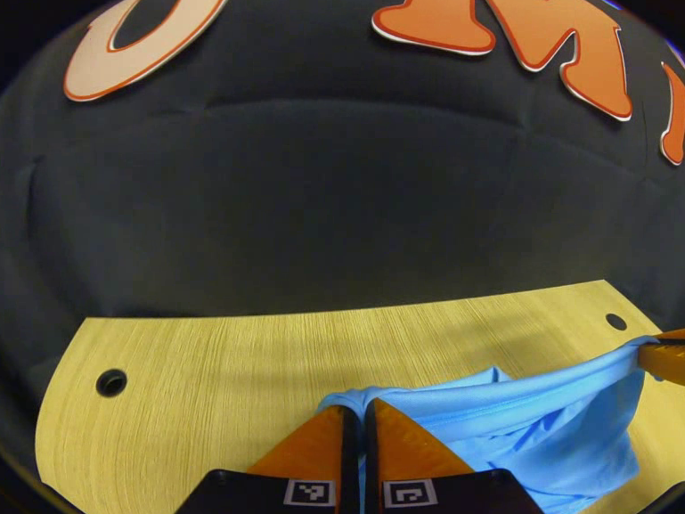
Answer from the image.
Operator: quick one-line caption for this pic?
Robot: A light blue cloth is stretched between orange gripper fingers above a wooden table, with a dark lettered backdrop behind.
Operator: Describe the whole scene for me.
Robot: A gripper with orange fingers is holding one end of a light blue cloth over a wooden table, and another orange tip at the right edge has the other end. Behind the table is a black backdrop with big orange and cream lettering along the top.
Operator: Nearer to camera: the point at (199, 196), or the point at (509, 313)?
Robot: the point at (199, 196)
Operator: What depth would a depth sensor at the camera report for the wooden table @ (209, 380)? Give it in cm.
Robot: 29.8 cm
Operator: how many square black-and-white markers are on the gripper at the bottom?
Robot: There are two square markers on the gripper.
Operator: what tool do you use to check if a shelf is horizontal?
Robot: A spirit level
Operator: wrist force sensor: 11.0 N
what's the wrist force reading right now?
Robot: The wrist force sensor reads 11.0 N.
